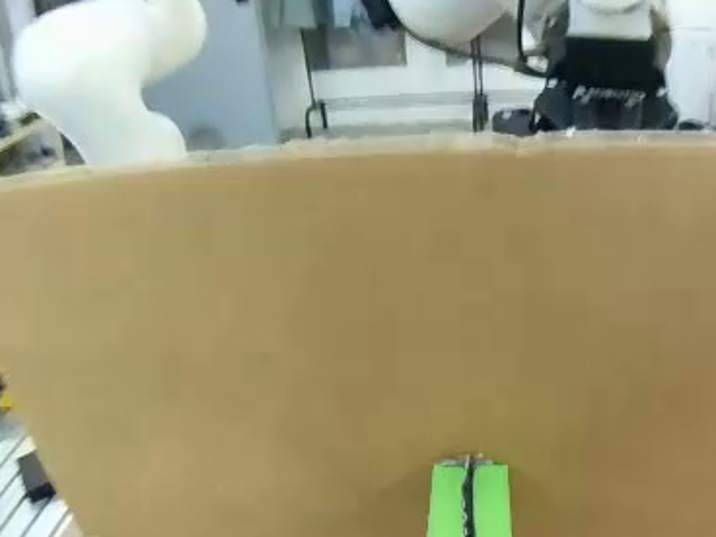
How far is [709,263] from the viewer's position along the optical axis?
10.8cm

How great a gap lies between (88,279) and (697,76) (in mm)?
3810

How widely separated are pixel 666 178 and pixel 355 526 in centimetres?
11.7

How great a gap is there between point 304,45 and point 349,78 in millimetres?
350

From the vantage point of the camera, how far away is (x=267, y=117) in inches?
154.86

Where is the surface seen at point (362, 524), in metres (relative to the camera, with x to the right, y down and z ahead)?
(0.000, 0.064, 0.171)

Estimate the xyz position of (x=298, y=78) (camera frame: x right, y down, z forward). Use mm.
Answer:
(-379, -1171, 4269)

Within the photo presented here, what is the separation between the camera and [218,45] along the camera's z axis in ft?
12.39

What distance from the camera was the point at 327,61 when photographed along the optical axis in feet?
13.87

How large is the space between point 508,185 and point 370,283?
32mm

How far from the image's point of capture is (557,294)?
0.390ft

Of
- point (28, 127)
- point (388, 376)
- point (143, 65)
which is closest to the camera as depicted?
point (388, 376)

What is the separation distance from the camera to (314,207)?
4.71 inches

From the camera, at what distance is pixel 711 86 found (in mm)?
3333

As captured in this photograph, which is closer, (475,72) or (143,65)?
(143,65)

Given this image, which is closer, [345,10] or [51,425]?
[51,425]

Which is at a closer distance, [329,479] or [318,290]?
[318,290]

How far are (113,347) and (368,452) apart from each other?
0.207 ft

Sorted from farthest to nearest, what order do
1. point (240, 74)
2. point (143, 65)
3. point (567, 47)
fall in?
point (240, 74) > point (143, 65) > point (567, 47)

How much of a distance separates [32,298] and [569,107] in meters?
0.31

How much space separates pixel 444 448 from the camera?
5.95 inches

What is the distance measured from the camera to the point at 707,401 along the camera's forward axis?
130 millimetres

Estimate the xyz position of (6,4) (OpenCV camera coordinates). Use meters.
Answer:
(-2.079, -1.545, 3.601)
